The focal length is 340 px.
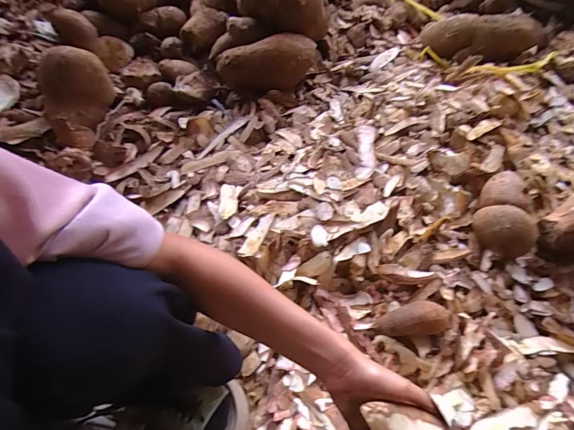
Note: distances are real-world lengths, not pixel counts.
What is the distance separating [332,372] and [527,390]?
0.304m

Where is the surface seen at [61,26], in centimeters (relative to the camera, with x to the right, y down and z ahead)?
(-46.8, -39.4, 74.4)

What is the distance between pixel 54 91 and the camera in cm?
67.3

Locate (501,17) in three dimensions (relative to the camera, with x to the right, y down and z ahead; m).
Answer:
(0.468, -0.430, 0.700)

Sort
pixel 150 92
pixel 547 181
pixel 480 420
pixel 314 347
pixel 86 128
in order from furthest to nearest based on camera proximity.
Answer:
pixel 150 92, pixel 86 128, pixel 547 181, pixel 480 420, pixel 314 347

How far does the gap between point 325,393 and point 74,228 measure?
1.375ft

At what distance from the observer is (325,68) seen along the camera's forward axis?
80.8cm

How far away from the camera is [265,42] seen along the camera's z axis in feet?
2.347

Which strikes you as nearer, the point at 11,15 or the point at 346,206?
the point at 346,206

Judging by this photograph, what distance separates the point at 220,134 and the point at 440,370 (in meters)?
0.614

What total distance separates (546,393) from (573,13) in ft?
2.748

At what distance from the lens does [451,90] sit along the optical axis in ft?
2.186

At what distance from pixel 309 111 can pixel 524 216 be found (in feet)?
1.530

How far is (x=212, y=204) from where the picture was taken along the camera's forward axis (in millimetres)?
669

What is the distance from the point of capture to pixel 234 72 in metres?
0.739

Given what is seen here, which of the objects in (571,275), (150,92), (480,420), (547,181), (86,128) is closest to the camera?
(480,420)

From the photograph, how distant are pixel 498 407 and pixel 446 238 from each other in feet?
0.823

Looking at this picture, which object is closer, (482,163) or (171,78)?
(482,163)

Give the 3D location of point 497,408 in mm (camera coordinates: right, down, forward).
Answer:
(282, 259, 430)

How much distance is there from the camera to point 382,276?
549 millimetres

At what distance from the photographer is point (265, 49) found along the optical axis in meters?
0.716

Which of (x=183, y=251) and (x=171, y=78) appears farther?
(x=171, y=78)

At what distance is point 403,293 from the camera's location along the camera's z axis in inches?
21.39
